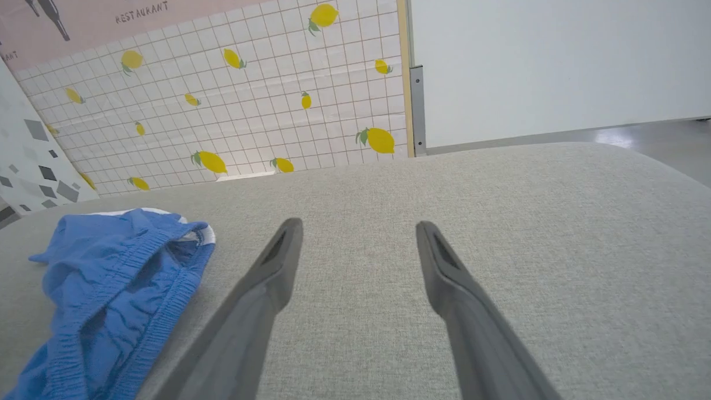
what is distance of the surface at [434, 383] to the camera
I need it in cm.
about 15.7cm

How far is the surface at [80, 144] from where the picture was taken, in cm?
about 99.4cm

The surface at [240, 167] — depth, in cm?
about 99.5cm

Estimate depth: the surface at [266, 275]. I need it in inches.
about 3.1in

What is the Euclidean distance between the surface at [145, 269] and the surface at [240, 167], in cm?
about 83.5cm

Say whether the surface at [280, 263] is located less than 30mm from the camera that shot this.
nope

